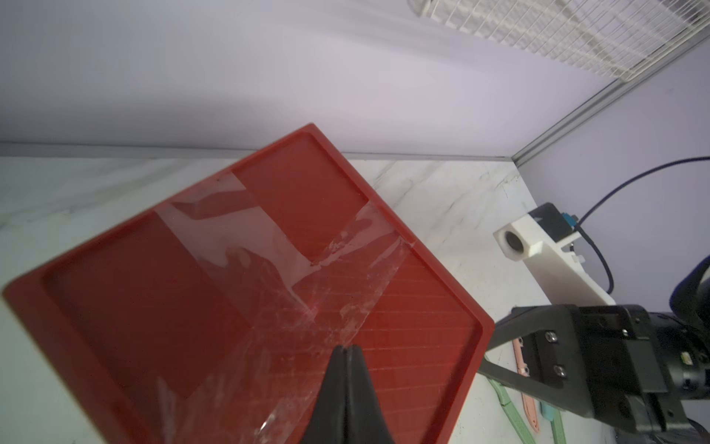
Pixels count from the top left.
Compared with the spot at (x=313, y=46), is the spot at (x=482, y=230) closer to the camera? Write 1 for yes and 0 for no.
0
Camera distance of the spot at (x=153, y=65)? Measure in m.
0.289 metres.
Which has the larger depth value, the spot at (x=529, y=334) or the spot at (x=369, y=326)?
The spot at (x=529, y=334).
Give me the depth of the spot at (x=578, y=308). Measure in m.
0.184 metres.
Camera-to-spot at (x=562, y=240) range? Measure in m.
0.203 metres.
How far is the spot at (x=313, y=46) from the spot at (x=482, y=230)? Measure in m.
0.477 metres.
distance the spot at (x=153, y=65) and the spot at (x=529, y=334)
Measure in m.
0.460 metres.
